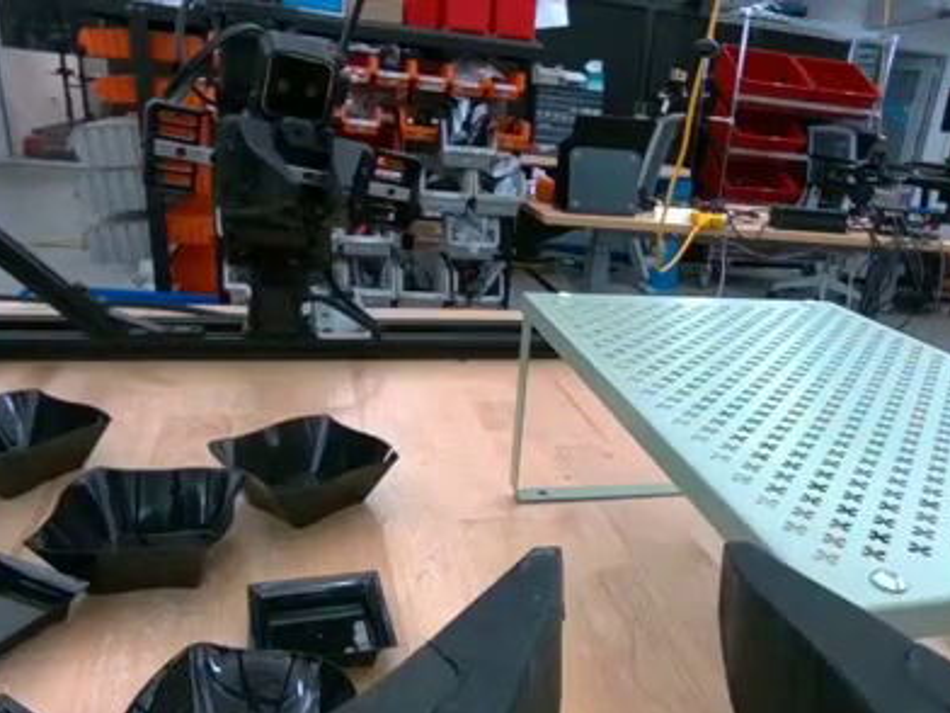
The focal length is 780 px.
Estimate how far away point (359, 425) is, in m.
0.609
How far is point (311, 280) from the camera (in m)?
0.722
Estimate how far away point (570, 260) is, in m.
3.189
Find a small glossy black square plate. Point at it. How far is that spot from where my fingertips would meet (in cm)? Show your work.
Where the fingertips would meet: pixel (634, 573), depth ≈ 10.9 cm
Small glossy black square plate: pixel (321, 617), depth ≈ 36.7 cm
Forward = object depth - fingertip depth = 36.7 - 10.9 = 25.8 cm
Right of the fingertips ≈ -12.3 cm
Down from the fingertips ≈ 6.5 cm
Straight-line distance = √(forward² + right² + down²) = √(25.8² + (-12.3)² + 6.5²) = 29.3 cm
